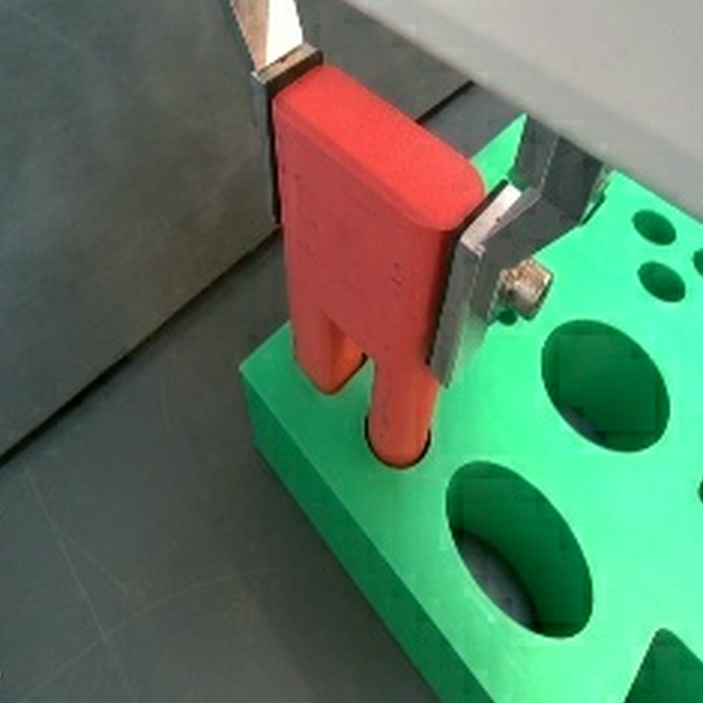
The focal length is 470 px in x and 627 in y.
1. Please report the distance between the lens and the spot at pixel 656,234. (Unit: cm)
about 26.7 cm
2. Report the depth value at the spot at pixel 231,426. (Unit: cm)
about 24.7 cm
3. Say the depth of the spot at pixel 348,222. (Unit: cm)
about 13.0 cm
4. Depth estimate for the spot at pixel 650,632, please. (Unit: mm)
about 154 mm
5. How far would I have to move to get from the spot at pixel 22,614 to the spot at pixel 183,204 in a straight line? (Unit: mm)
about 177 mm
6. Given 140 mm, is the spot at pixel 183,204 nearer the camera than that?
no
